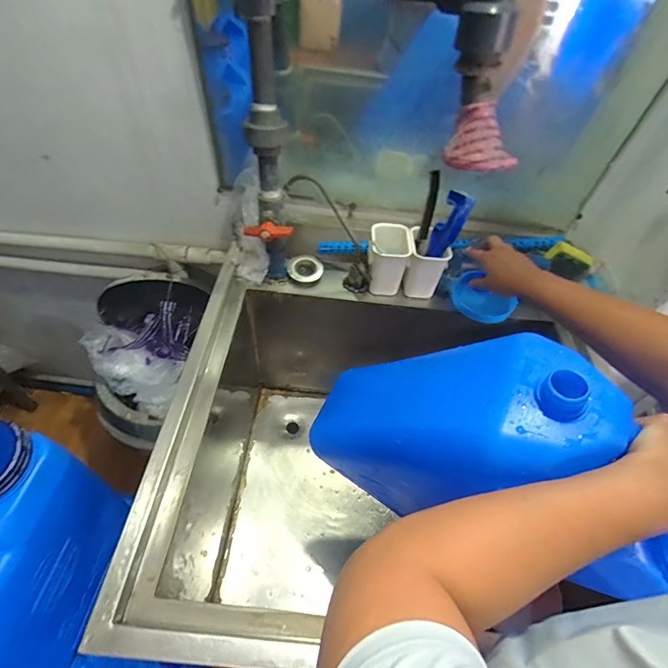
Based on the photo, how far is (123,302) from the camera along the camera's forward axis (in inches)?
39.15

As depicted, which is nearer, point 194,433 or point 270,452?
point 194,433

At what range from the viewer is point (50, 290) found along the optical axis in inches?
47.72

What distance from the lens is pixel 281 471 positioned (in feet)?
3.216

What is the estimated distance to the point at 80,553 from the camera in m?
0.726

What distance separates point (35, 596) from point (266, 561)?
0.404 meters

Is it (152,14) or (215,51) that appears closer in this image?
(152,14)

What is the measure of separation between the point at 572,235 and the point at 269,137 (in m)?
0.649

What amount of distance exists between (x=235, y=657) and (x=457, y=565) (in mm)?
320

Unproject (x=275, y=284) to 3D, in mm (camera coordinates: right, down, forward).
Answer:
(-117, -100, 805)

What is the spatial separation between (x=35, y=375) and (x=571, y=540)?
6.106 ft

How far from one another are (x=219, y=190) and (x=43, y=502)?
0.637 metres

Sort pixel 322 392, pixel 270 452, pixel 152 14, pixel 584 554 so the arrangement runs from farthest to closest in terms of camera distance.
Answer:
1. pixel 322 392
2. pixel 270 452
3. pixel 152 14
4. pixel 584 554

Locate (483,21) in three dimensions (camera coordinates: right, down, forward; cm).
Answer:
(11.8, -24.7, 31.5)

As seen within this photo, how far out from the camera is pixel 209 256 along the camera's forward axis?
96.8 cm

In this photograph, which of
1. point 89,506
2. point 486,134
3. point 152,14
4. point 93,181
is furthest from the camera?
point 93,181

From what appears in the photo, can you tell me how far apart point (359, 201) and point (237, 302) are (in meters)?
0.330

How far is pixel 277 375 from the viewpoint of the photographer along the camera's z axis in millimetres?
1111

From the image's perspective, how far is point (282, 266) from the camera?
796 mm

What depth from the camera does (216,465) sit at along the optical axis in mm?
998

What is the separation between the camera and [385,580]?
0.222 m

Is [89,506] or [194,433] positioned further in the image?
[89,506]

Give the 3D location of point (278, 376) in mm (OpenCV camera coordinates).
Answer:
(-155, 118, 1111)
